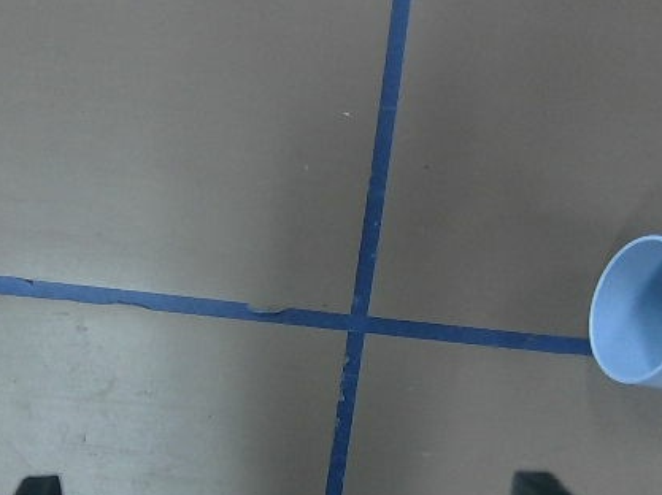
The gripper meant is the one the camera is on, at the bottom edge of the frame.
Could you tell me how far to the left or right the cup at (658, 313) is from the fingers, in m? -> right: 0.219 metres
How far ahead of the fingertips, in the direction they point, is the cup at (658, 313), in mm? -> 259 millimetres
